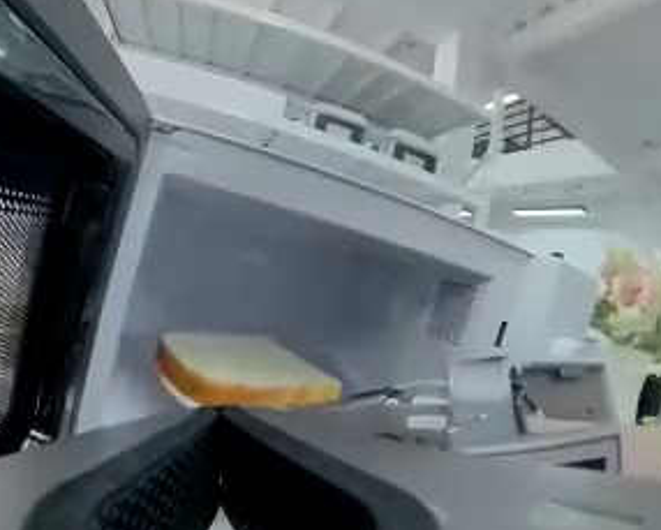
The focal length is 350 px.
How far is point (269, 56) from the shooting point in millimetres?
1480

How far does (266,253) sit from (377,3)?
2157 millimetres

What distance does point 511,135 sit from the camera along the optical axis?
15.246 ft

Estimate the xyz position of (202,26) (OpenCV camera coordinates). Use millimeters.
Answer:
(-507, -1059, 1262)

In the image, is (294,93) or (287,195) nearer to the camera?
(287,195)

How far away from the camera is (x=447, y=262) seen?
286mm

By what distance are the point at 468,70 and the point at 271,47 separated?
53.25 inches

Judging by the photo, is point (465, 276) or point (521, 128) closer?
point (465, 276)

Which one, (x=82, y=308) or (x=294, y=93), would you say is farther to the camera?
(x=294, y=93)

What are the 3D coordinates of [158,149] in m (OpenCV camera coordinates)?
(-0.103, -0.072, 0.189)

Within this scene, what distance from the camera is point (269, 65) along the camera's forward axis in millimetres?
1562

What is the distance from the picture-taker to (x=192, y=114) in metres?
1.282

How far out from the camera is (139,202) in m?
0.190

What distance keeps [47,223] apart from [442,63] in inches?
102.47

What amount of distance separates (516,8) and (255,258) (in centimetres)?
265.9

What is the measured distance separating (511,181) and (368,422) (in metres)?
4.963

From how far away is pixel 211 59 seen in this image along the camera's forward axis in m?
1.553

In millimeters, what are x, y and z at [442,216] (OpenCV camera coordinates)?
(87, -36, 274)

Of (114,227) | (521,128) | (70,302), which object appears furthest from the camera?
(521,128)

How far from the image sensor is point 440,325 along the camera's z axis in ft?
1.137

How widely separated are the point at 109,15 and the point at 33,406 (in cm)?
182.7

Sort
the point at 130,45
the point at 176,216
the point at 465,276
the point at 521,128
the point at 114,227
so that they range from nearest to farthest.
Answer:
the point at 114,227 → the point at 465,276 → the point at 176,216 → the point at 130,45 → the point at 521,128

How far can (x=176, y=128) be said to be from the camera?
190mm
